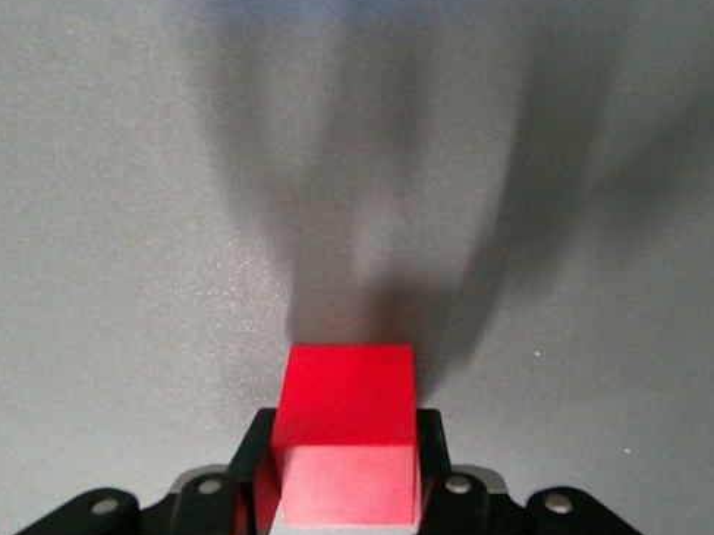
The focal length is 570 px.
I'm curious how wide the red cube is.
Maybe 1.4in.
Let me know the depth of the red cube.
It's 5.6in away.
